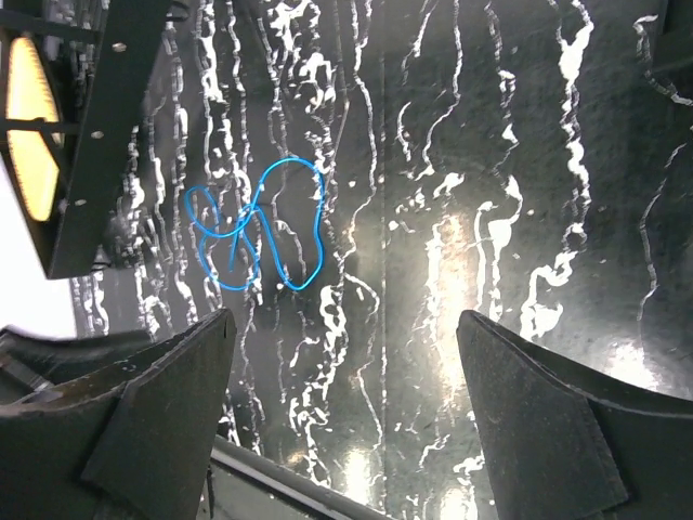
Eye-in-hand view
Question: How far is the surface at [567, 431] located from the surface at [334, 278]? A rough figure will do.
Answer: 12 inches.

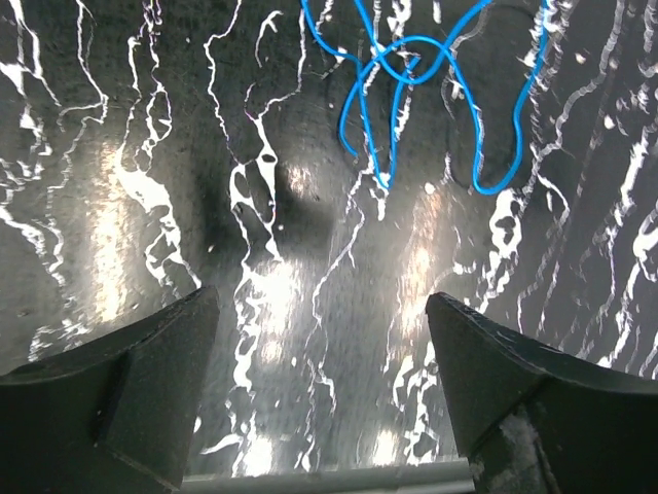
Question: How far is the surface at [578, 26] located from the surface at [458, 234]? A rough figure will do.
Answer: 6 inches.

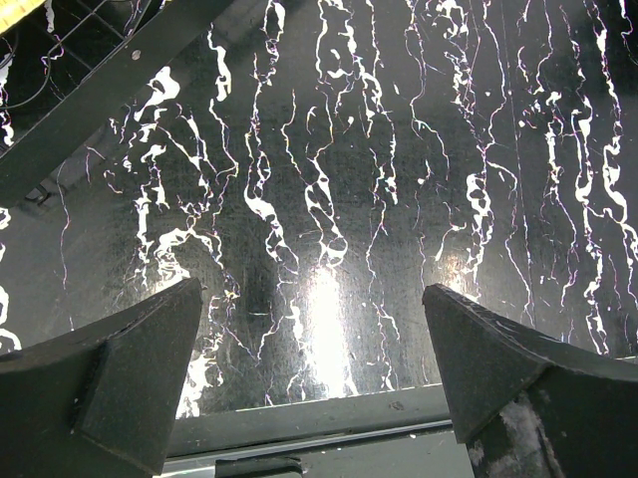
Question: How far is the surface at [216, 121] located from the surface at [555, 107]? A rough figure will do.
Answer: 14 inches.

